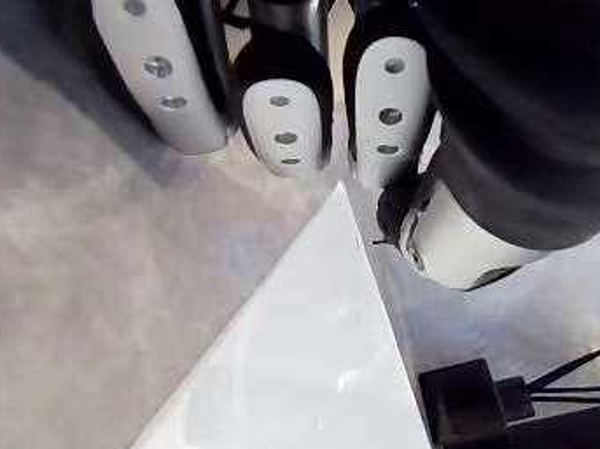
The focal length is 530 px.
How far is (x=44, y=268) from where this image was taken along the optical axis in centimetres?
8.7

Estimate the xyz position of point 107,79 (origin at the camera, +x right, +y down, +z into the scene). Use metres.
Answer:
(-0.037, -0.028, 0.103)

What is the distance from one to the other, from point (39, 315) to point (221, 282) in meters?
0.061

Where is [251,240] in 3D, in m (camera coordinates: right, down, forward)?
(-0.015, 0.005, 0.165)

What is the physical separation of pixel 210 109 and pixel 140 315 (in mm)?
44

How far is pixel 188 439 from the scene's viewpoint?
0.257 meters

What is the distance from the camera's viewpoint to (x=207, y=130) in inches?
4.48

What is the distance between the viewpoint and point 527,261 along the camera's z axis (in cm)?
9.1

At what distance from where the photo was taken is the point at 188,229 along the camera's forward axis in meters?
0.129

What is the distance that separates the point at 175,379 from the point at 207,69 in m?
0.067

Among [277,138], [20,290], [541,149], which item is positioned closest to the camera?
[541,149]

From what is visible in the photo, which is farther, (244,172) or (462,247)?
(244,172)

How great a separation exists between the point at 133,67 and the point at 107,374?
55 millimetres

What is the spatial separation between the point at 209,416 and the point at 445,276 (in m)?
0.182

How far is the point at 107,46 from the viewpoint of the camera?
9.3 centimetres

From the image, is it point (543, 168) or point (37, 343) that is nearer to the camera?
point (543, 168)

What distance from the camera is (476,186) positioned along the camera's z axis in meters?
0.075

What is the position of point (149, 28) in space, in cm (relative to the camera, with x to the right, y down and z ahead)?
(-2.5, -3.2, 8.8)

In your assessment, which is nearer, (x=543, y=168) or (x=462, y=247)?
(x=543, y=168)

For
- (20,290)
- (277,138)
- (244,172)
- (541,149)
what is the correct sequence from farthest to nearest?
(244,172) > (277,138) > (20,290) > (541,149)

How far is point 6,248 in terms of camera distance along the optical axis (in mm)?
80

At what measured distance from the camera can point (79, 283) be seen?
9.4cm

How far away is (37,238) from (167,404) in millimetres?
51
